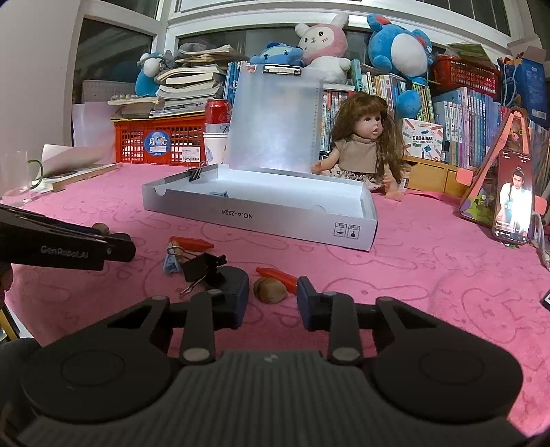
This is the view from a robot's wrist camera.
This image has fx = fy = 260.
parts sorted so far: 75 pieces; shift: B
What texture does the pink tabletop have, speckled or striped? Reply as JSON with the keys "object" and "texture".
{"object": "tabletop", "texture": "speckled"}
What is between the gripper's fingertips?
A small tan, faceted piece
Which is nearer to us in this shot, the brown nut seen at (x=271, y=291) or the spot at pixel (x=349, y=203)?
the brown nut seen at (x=271, y=291)
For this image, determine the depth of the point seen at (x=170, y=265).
around 19.6 cm
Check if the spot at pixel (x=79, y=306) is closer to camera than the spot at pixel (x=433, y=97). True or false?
true
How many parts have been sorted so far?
75 pieces have been sorted so far.
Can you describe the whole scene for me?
A pink table holds a shallow white box and a cluster of small objects near a black gripper. Behind it are shelves full of books, with stuffed toys on top and a long-haired doll standing near the box. Another dark mechanical arm or tool reaches in from the left.
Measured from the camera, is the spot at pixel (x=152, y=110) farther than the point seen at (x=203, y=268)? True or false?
true
